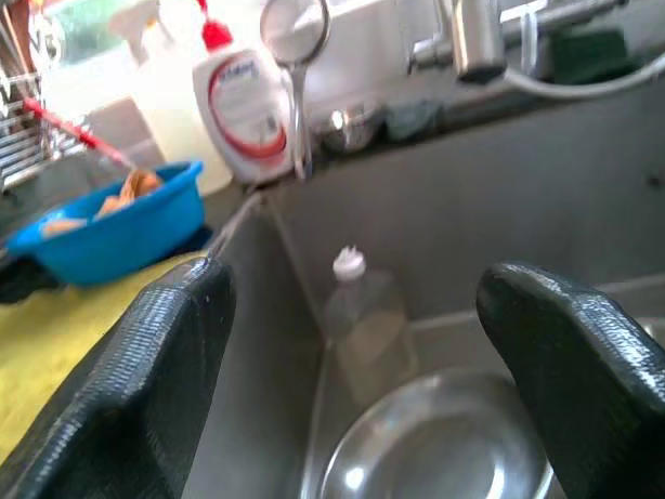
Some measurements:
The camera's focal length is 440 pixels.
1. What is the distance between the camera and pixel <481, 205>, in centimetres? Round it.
45
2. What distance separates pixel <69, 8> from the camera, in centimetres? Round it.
49
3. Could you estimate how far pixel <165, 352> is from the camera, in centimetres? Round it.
6
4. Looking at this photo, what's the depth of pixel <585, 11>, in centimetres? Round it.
37
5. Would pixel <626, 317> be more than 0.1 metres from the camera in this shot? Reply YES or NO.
NO
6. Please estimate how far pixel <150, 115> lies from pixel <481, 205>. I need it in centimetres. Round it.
37
